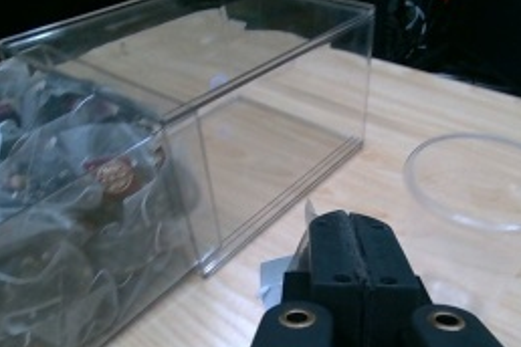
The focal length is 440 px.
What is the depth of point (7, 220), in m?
0.177
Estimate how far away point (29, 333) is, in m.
0.195
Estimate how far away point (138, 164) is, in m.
0.210
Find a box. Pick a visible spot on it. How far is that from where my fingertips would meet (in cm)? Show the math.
Where the fingertips would meet: pixel (344, 261), depth ≈ 11.2 cm
Box: pixel (211, 95), depth ≈ 21.3 cm
Forward = object depth − fingertip depth = 21.3 − 11.2 = 10.1 cm
Right of the fingertips ≈ -5.7 cm
Down from the fingertips ≈ -7.5 cm
Straight-line distance = √(forward² + right² + down²) = √(10.1² + (-5.7)² + (-7.5)²) = 13.8 cm
